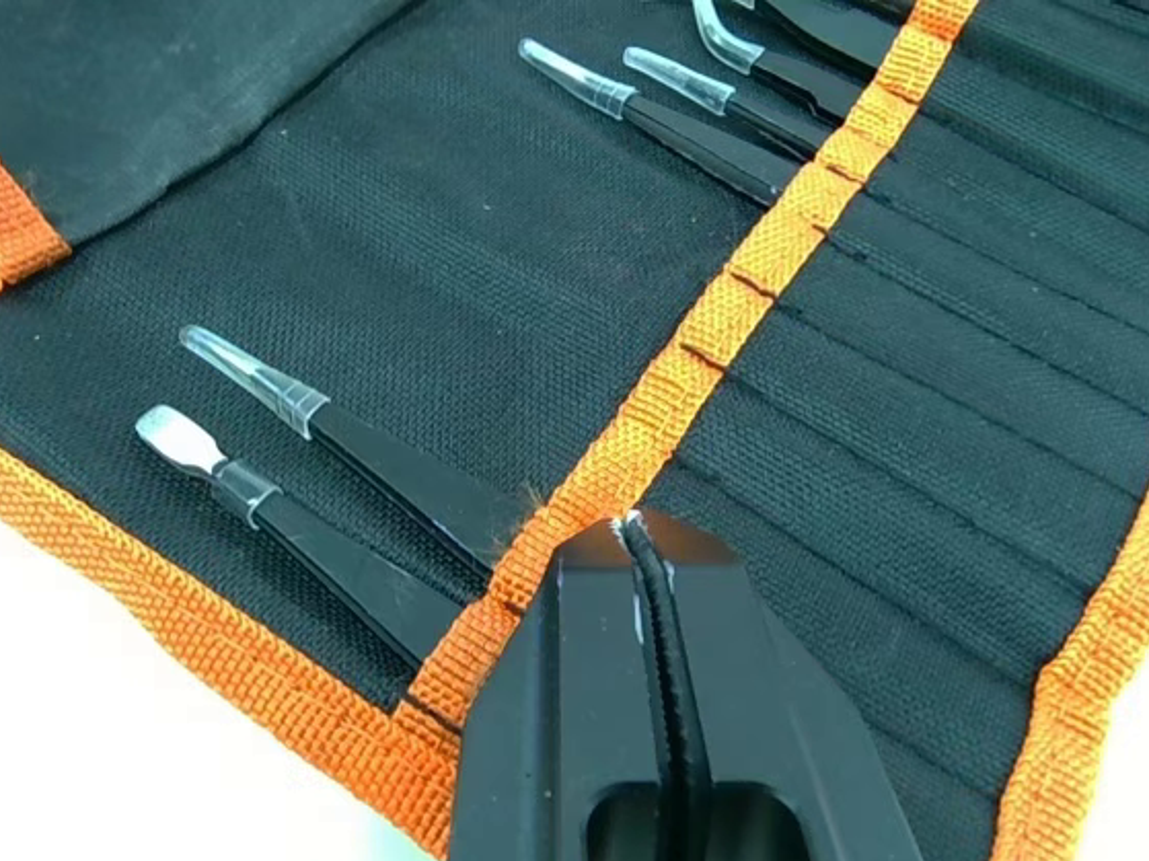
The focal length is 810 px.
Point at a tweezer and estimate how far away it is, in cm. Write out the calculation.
Pixel: (757, 173)
Edge pixels: (523, 56), (784, 186)
Span in pixels = sqrt((784 - 523)^2 + (186 - 56)^2) = 292 px
Physical span ≈ 5.8 cm
Distance from the camera = focal length * physical span / span in pixels = 810 * 5.8 / 292 = 16.1 cm
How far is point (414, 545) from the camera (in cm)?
11.5
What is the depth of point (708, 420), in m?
0.123
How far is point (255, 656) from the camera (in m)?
0.106
